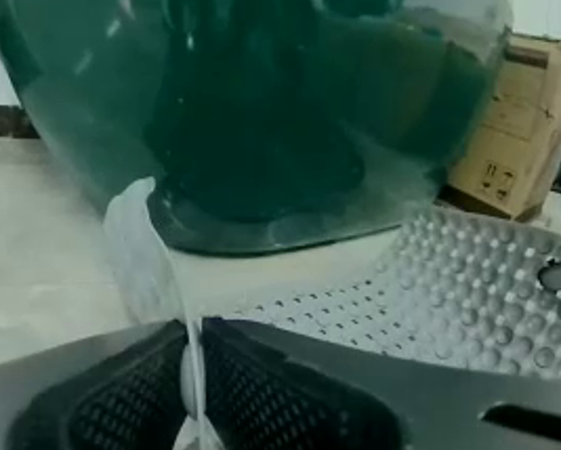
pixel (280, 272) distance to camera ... 48.8 cm
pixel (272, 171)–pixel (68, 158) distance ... 26.6 cm
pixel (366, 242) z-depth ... 64.1 cm
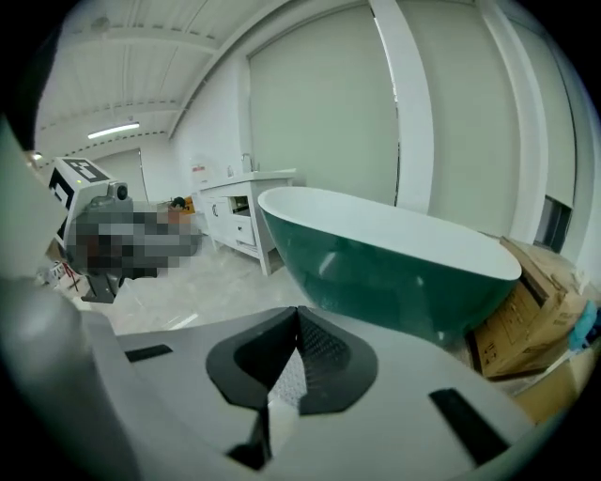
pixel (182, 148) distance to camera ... 241.5 cm
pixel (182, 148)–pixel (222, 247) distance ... 293.8 cm
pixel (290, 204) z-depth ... 88.1 cm
